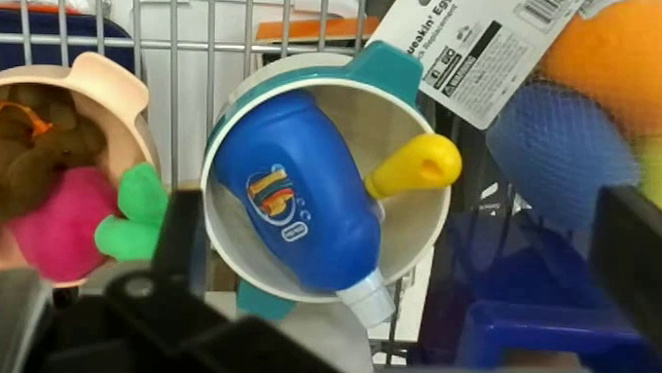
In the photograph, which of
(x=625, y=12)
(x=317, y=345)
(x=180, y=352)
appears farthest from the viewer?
(x=317, y=345)

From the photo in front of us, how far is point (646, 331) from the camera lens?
0.488 feet

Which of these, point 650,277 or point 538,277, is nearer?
point 650,277

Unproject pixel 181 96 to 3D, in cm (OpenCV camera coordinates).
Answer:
(-8.7, -5.2, 40.7)

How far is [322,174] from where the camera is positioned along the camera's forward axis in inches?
13.46

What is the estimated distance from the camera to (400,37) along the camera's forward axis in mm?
369

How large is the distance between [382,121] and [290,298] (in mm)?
103

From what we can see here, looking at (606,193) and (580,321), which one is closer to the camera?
(606,193)

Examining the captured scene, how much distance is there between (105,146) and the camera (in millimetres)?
367

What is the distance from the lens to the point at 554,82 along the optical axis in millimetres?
363

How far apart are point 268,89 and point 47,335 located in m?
0.234

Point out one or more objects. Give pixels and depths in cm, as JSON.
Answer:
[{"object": "blue box", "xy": [559, 321], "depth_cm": 30.7}]

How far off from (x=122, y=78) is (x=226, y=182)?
0.076 meters

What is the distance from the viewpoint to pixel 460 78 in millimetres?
369

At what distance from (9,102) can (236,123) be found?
0.389 feet

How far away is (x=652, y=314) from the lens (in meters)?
0.146

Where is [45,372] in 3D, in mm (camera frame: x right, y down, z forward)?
(-42, 27, 103)

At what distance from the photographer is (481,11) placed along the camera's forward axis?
1.178ft
